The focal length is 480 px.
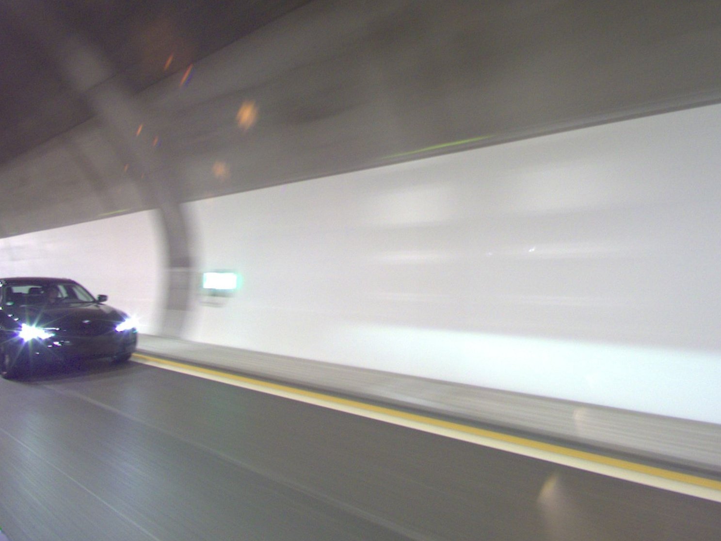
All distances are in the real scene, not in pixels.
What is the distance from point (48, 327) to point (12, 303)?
148 centimetres

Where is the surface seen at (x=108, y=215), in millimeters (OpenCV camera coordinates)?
(-6858, -1456, 13019)

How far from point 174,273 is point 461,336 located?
7.65 meters

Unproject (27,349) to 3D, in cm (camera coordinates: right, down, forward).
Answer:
(-585, 134, 836)

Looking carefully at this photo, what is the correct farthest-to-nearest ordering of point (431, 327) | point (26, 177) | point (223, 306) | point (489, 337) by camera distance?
point (26, 177) → point (223, 306) → point (431, 327) → point (489, 337)

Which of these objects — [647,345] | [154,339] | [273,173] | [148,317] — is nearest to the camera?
[647,345]

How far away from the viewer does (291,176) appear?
8361mm

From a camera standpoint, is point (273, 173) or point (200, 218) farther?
point (200, 218)

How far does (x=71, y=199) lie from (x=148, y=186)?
14.6 feet

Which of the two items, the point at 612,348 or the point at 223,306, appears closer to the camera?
the point at 612,348

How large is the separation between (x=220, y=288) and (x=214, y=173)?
2287 millimetres

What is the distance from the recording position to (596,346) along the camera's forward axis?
5443mm

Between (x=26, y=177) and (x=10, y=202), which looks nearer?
(x=26, y=177)

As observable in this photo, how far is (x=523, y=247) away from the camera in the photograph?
609 cm

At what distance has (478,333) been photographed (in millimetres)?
6354

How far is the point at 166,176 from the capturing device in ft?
34.9

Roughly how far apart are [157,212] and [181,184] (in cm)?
144

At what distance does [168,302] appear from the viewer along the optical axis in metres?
11.4

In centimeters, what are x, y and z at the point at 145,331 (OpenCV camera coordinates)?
(-533, 147, 1186)

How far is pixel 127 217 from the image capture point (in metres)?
12.4

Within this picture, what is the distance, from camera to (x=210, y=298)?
10.4 metres

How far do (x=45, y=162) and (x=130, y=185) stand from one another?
3936 millimetres

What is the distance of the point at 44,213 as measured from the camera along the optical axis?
15.7 m
